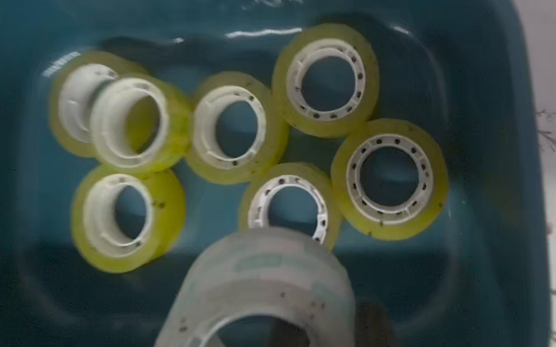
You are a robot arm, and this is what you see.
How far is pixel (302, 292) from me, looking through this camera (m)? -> The distance between the lens and pixel (302, 292) is 0.085 m.
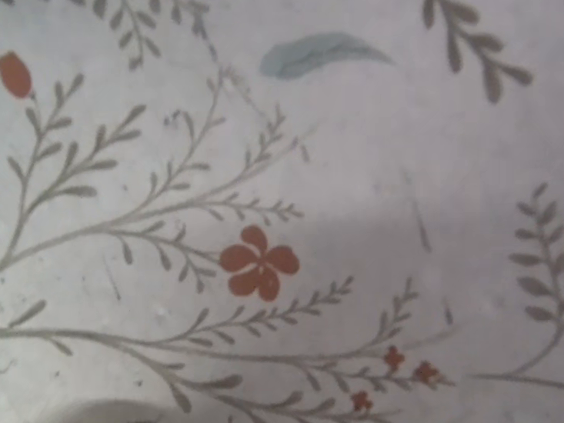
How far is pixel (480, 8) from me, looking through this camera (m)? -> The distance between the lens and pixel (480, 8) is 0.106 m.
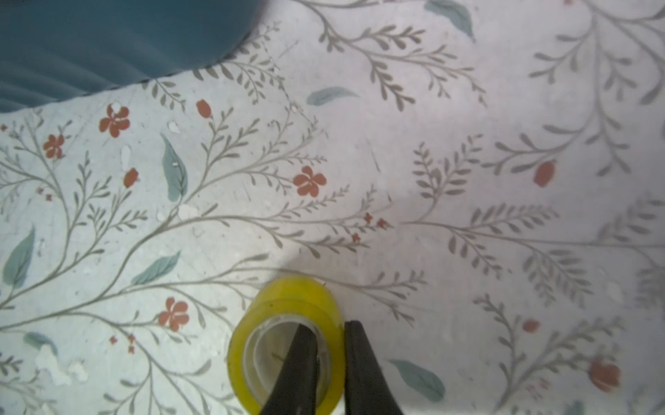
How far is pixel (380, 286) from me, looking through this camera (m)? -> The distance between the lens and pixel (380, 286) is 0.105 m.
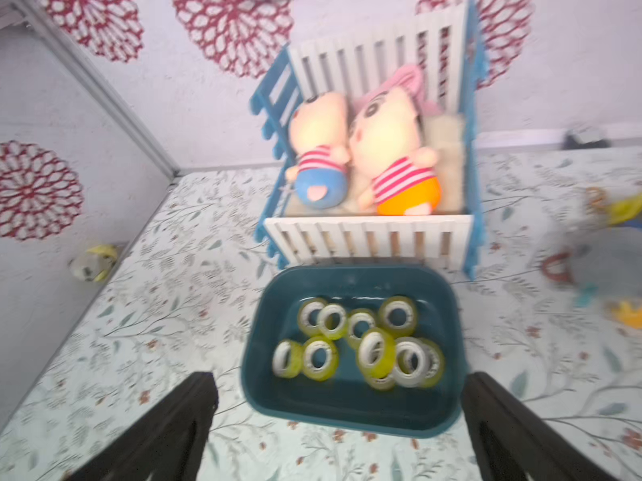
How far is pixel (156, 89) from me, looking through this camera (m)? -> The distance between the lens and pixel (156, 89) is 0.616 m.
